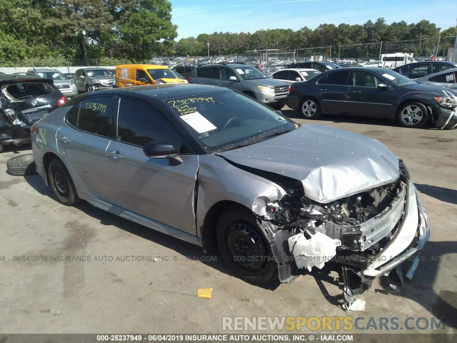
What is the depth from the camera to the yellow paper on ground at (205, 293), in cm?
312.1
